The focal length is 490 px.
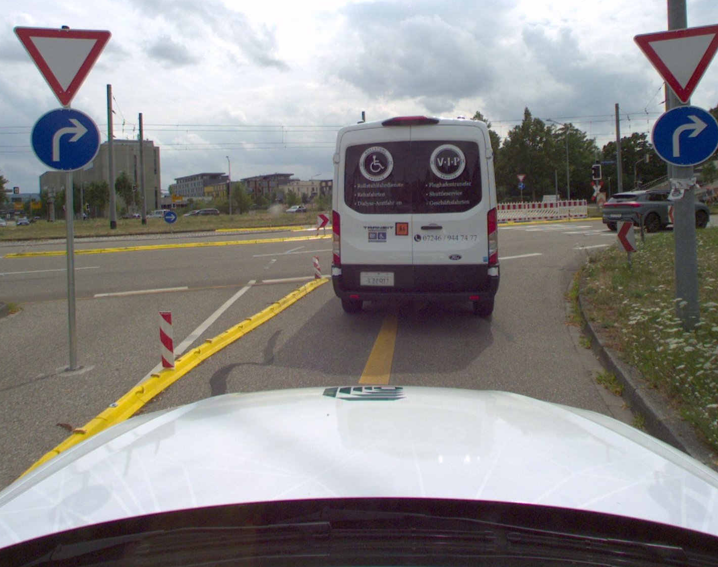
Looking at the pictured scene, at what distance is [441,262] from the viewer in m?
5.47

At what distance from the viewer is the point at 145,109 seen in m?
4.68

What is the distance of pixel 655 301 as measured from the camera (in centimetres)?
611

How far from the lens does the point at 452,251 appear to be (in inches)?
215

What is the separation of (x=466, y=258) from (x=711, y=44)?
10.4 feet

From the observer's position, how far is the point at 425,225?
5.49 metres

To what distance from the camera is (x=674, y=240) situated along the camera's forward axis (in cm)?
1289

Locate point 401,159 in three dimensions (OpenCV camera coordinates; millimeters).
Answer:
(490, -1418, 5475)

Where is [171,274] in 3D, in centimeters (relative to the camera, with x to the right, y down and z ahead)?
(-405, -22, 1063)

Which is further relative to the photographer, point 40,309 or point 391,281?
point 40,309

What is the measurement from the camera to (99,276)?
1082cm

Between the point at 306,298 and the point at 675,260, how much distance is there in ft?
23.3

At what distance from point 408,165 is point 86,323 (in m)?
4.73

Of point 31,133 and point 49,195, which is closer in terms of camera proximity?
point 31,133

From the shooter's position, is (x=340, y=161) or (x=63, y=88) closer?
(x=63, y=88)

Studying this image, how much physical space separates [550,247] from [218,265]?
29.6ft

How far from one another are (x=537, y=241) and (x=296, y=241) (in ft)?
26.7

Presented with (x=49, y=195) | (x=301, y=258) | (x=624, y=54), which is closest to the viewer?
(x=624, y=54)

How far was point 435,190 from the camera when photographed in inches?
213

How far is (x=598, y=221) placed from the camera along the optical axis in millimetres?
18828

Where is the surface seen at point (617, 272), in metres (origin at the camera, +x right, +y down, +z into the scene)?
(4.21, -0.21, 8.07)

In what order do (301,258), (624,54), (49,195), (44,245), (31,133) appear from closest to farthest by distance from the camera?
(31,133)
(624,54)
(301,258)
(44,245)
(49,195)

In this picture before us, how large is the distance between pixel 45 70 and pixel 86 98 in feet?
1.52
